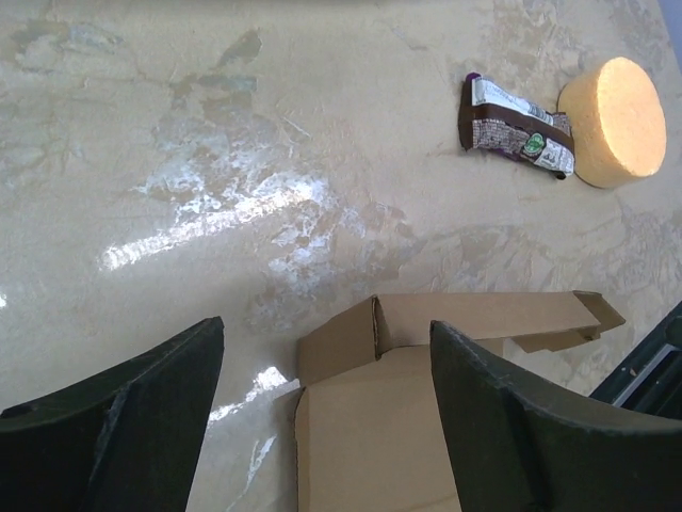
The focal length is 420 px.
the box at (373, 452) offset from gripper (L/R) (cm) = right: 2.4
the box depth from viewpoint (cm) = 24.7
